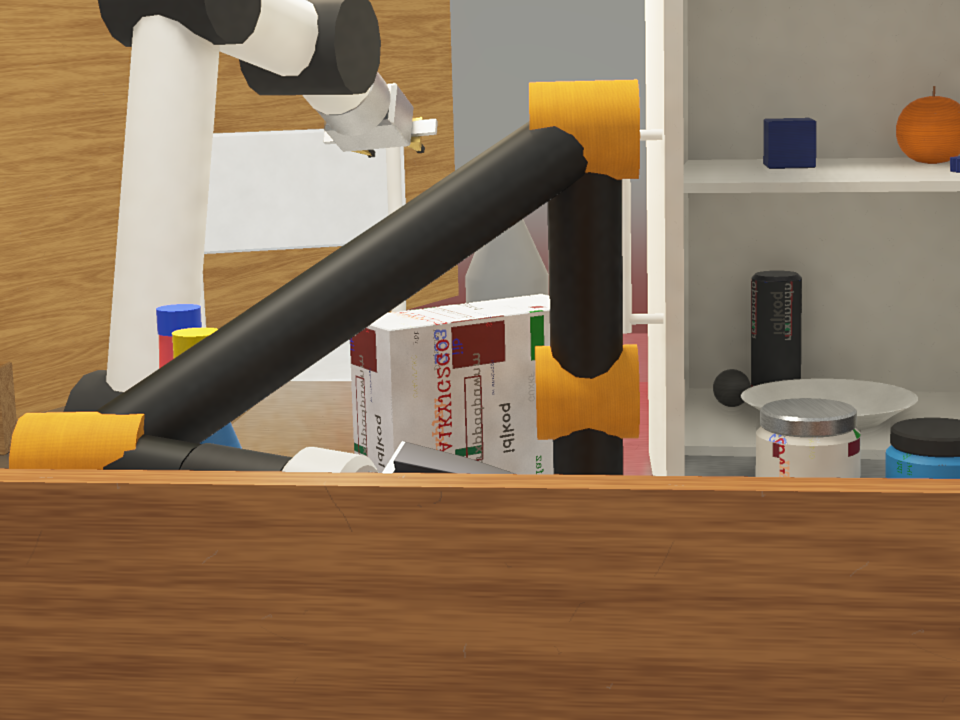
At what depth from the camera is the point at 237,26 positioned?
1.38m

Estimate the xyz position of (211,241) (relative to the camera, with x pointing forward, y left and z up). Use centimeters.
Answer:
(317.2, 49.5, 21.9)

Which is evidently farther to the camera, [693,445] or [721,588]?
[693,445]

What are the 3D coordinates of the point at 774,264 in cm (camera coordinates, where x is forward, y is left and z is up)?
(186.2, -31.9, 10.3)

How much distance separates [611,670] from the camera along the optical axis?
2.195ft

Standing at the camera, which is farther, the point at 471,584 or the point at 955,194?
the point at 955,194

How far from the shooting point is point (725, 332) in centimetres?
188.7

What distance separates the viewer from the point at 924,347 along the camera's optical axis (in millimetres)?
1849

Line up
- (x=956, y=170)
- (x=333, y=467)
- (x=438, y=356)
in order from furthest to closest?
(x=956, y=170)
(x=438, y=356)
(x=333, y=467)

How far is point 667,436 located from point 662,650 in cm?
65.6

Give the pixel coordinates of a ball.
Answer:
[730, 387]

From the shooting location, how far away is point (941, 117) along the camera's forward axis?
5.557 feet

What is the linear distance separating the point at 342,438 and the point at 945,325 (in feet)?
2.15

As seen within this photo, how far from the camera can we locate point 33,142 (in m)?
4.69

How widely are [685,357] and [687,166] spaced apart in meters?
0.21

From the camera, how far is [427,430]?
120.9cm

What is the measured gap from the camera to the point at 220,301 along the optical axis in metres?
5.42

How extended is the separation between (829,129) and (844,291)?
6.87 inches
